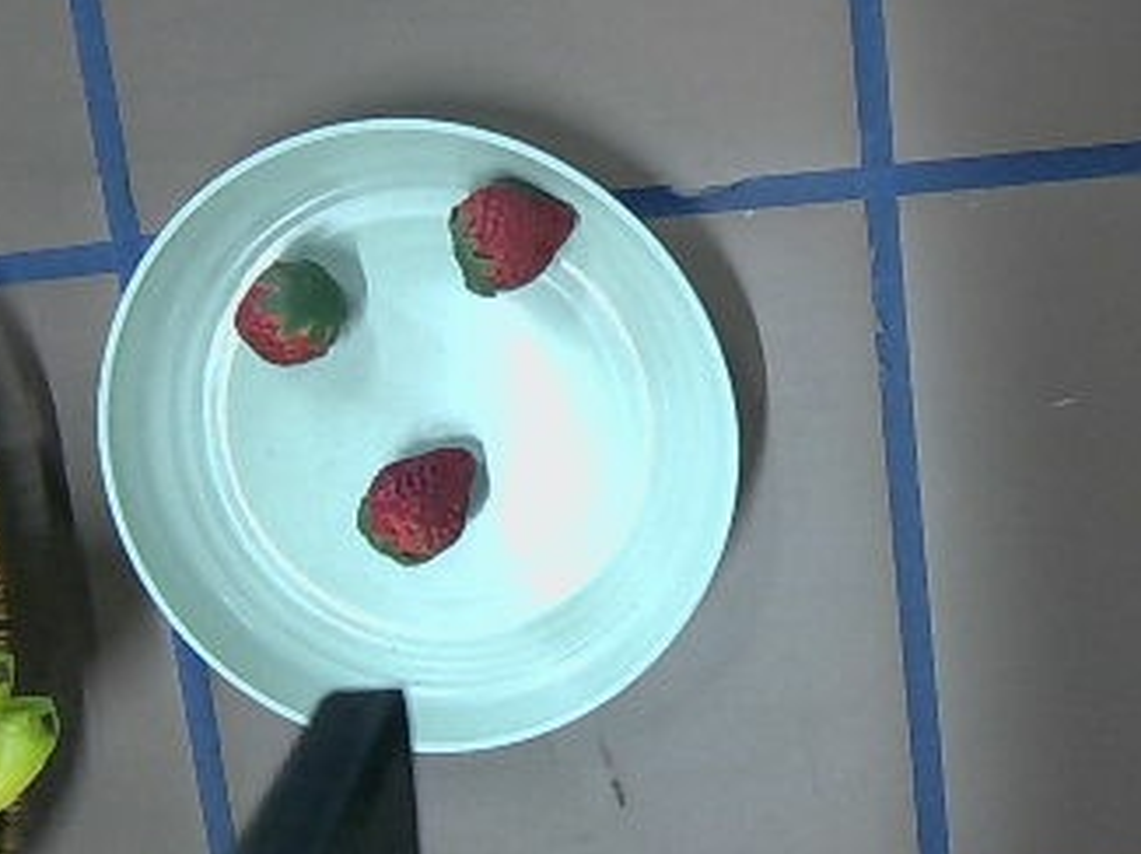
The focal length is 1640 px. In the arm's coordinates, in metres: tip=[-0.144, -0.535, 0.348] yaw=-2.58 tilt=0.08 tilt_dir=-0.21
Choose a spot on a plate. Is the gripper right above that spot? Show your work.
Plate: pixel (582, 379)
Going straight down, the gripper lands at: (915, 279)
Error right in the picture ≈ -0.103 m
Error up in the picture ≈ -0.030 m
Picture right, in the arm's axes = (cos(yaw), sin(yaw)) = (cos(-2.58), sin(-2.58)) = (-0.846, -0.533)
Picture up, in the arm's axes = (-sin(yaw), cos(yaw)) = (0.533, -0.846)
Move = error right × picture right + error up × picture up = -0.103 × (-0.846, -0.533) + (-0.030) × (0.533, -0.846) = (0.071, 0.080) m
Target = tip + move = (-0.144, -0.535) + (0.071, 0.080) = (-0.073, -0.455) m
Length of the move = √(0.071² + 0.080²) = 0.107 m
Lined up (within 0.02 m)? 0.107 ≥ 0.02, so no
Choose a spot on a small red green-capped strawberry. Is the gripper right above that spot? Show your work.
Small red green-capped strawberry: pixel (512, 229)
Going straight down, the gripper lands at: (915, 279)
Error right in the picture ≈ -0.117 m
Error up in the picture ≈ 0.019 m
Picture right, in the arm's axes = (cos(yaw), sin(yaw)) = (cos(-2.58), sin(-2.58)) = (-0.846, -0.533)
Picture up, in the arm's axes = (-sin(yaw), cos(yaw)) = (0.533, -0.846)
Move = error right × picture right + error up × picture up = -0.117 × (-0.846, -0.533) + 0.019 × (0.533, -0.846) = (0.109, 0.046) m
Target = tip + move = (-0.144, -0.535) + (0.109, 0.046) = (-0.035, -0.489) m
Length of the move = √(0.109² + 0.046²) = 0.118 m
Lined up (within 0.02 m)? 0.118 ≥ 0.02, so no
